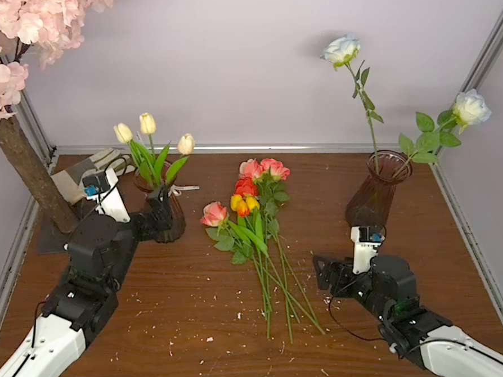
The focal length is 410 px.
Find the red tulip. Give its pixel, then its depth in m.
(246, 187), 1.078 m
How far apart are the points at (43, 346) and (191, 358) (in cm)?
41.5
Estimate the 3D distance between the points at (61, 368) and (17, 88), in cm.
38.8
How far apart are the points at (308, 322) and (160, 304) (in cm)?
33.1
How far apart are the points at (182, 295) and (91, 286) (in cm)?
38.3
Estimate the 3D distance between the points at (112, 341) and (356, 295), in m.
0.512
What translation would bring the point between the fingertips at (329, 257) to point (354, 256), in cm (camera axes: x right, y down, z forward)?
2.0, -1.9, -9.7
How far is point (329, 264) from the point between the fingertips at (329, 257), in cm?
10.2
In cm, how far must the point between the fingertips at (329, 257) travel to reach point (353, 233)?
10.2
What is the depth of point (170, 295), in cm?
94.2
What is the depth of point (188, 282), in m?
0.967
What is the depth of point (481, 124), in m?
0.842
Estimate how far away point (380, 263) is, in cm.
68.2
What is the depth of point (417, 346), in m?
0.606
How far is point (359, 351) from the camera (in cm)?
85.9
